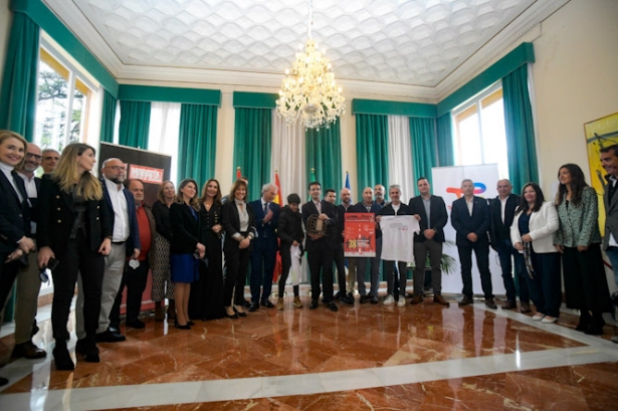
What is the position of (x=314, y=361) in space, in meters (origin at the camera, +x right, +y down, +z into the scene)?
(0.03, 1.08, 1.98)

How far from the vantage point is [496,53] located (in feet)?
16.1

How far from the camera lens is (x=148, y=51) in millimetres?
5145

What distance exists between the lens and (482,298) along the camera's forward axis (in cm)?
401

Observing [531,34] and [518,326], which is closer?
[518,326]

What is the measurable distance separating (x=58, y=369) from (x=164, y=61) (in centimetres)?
537

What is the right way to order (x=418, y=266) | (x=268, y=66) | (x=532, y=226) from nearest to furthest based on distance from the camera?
(x=532, y=226) → (x=418, y=266) → (x=268, y=66)

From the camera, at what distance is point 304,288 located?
16.3 feet

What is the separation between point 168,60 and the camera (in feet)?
17.8

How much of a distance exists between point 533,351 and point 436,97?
576 centimetres

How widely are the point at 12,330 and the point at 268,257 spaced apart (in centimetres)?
250

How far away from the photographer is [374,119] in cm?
623

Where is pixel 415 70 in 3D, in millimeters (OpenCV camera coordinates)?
(2147, -2714, 5762)

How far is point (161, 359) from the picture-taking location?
202 centimetres

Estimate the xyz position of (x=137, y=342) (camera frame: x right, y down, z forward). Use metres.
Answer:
(-1.42, 1.13, 2.37)

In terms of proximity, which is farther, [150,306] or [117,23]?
[117,23]

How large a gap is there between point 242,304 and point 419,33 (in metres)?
4.99

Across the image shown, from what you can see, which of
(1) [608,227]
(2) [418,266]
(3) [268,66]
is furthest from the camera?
(3) [268,66]

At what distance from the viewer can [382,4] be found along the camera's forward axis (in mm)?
4145

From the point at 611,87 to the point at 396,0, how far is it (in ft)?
9.34

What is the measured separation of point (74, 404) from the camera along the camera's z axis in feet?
4.73

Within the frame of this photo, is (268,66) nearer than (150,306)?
No

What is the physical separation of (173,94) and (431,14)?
4.77m
